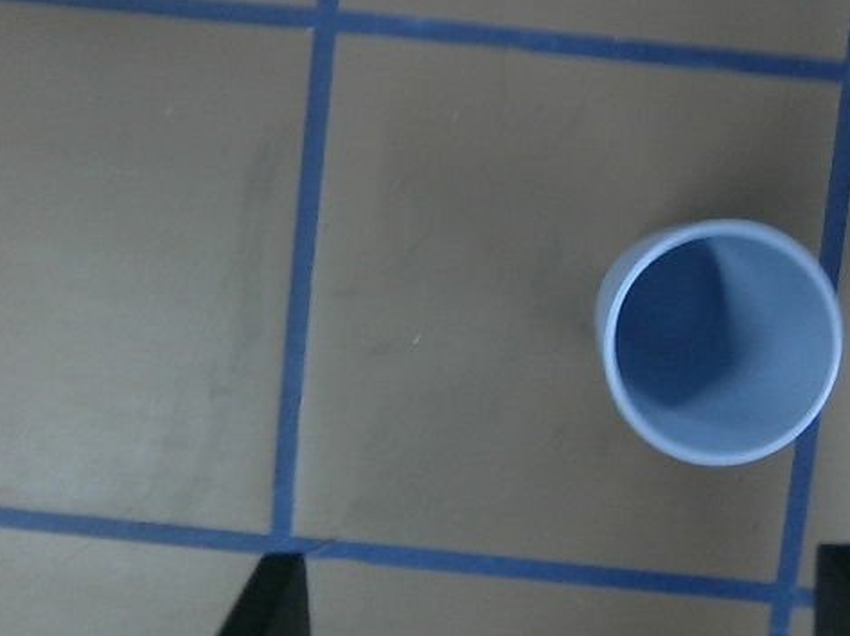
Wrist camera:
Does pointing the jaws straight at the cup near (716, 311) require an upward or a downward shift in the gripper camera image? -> up
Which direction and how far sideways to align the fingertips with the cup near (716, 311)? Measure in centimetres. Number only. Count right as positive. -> 8.8
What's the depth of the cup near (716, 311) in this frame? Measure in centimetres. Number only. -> 37.7
